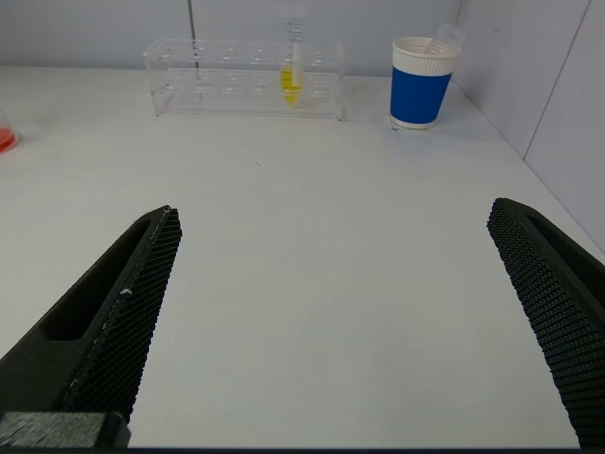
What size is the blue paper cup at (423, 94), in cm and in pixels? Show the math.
Real span ≈ 11.1 cm
Edge pixels: (422, 128), (427, 38)
Span in pixels = √((427 - 422)² + (128 - 38)²) = 90 px
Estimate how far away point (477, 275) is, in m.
0.308
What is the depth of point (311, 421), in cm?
21.7
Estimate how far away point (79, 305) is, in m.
0.087
